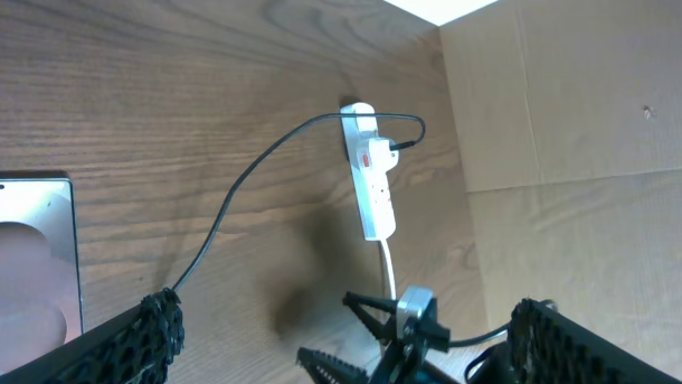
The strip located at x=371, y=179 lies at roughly 542mm from the camera.
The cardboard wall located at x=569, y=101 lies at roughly 723mm from the camera.
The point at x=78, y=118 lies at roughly 287mm from the camera.
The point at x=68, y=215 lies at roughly 267mm from the camera.
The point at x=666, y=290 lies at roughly 671mm from the camera.
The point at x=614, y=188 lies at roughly 698mm from the camera.
